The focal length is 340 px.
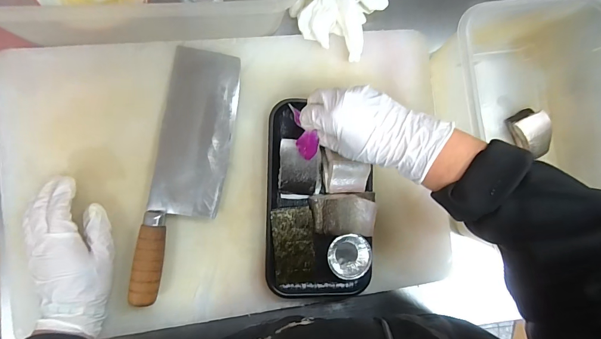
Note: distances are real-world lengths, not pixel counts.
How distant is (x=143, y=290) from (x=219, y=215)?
0.116m

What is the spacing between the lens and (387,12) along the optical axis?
50.1cm

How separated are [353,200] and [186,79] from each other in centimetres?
25.4

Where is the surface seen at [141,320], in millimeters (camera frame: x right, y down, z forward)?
(-190, 179, 402)

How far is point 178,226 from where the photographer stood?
413mm

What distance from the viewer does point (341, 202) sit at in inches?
15.84

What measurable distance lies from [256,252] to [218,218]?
0.212ft

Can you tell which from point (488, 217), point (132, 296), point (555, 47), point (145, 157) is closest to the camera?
point (488, 217)

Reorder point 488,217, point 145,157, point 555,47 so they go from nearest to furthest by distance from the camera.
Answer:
point 488,217 → point 145,157 → point 555,47

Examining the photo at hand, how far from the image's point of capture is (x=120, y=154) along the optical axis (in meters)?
0.407

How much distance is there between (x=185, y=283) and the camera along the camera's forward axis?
1.353 ft

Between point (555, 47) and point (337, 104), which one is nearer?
point (337, 104)

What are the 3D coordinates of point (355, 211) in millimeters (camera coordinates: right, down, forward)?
(65, 50, 404)

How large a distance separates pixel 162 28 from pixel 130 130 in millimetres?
131

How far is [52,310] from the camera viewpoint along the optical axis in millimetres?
342

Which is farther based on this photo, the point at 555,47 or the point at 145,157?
the point at 555,47

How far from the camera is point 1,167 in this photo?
389mm

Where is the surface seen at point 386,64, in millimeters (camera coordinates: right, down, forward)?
(117, -144, 461)

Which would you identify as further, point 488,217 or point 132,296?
point 132,296

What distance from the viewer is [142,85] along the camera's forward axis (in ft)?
1.354

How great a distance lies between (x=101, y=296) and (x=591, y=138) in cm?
66.0

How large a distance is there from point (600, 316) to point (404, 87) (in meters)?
0.321

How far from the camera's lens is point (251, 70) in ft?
1.419
